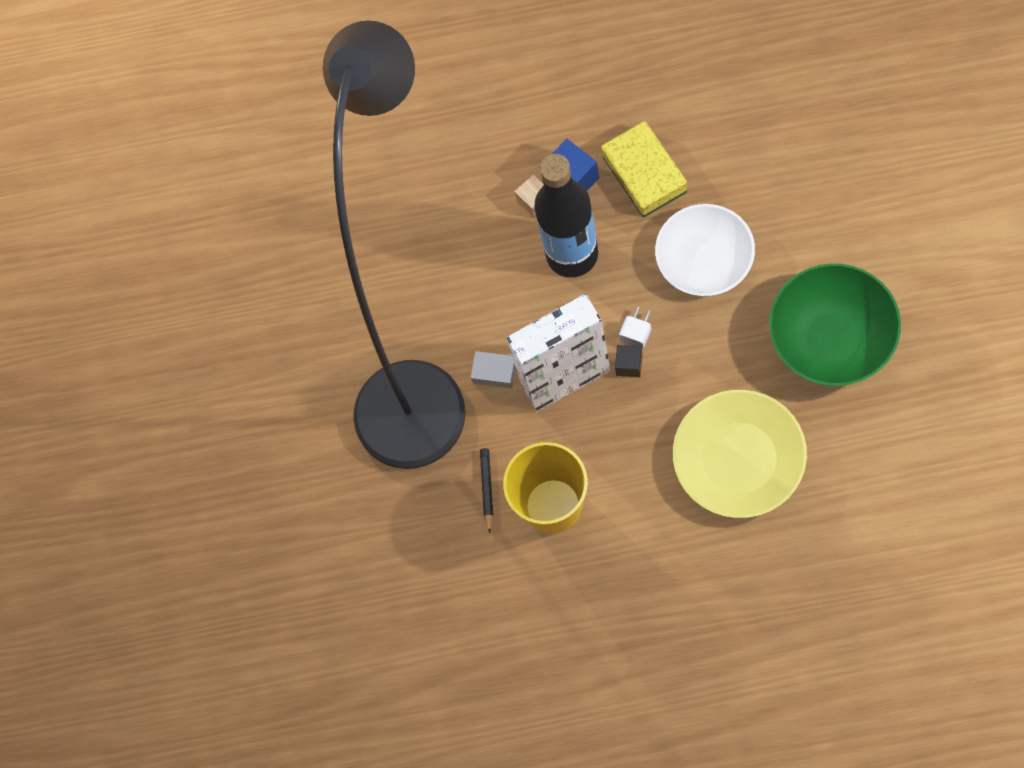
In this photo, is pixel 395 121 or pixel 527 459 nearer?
pixel 527 459

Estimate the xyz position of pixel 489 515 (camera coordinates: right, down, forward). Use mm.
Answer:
(-24, 143, 2011)

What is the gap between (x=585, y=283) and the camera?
2.09 meters

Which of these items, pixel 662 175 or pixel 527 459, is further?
pixel 662 175

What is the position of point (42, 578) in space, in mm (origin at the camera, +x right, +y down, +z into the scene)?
(-520, 215, 2053)

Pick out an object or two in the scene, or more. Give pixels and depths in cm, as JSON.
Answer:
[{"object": "bowl", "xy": [835, 324], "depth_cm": 204.2}]

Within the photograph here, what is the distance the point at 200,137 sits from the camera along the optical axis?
2203 millimetres

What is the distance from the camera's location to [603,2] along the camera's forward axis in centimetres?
220.2

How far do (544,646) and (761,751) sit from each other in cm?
25.1

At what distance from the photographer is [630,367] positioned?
202.8 centimetres

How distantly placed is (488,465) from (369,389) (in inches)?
6.29

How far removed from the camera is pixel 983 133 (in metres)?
2.10

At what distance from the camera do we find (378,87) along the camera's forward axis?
5.702ft

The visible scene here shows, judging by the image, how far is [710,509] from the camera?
77.67 inches

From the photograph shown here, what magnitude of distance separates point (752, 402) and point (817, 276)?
15.7 cm

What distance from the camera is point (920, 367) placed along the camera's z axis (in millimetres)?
2021

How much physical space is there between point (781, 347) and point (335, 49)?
23.82 inches

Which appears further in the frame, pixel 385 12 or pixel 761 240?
pixel 385 12
